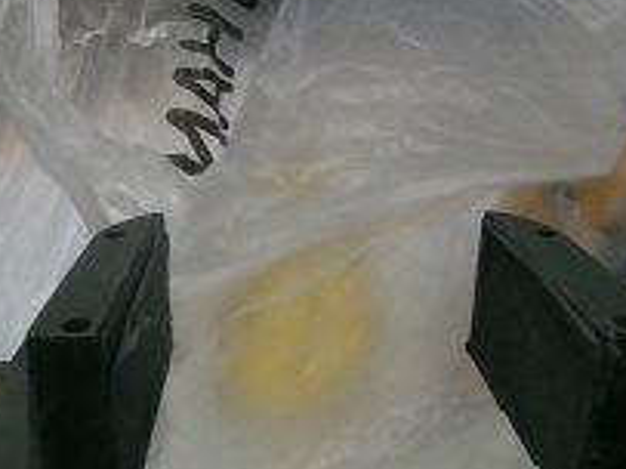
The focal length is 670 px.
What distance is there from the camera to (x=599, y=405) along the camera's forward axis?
0.076 m

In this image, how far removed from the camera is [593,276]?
3.49 inches

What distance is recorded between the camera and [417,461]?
0.246 m

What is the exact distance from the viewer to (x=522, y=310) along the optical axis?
9.2 cm

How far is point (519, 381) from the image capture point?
3.68 inches

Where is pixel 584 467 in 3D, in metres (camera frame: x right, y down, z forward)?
(0.030, 0.026, 0.078)

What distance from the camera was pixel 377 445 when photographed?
0.801 feet

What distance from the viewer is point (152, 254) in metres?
0.094

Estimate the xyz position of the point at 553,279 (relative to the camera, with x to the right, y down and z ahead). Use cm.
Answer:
(3.0, 0.6, 8.7)

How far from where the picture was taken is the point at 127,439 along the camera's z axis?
7.7 centimetres

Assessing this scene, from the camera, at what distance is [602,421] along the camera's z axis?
3.02 inches
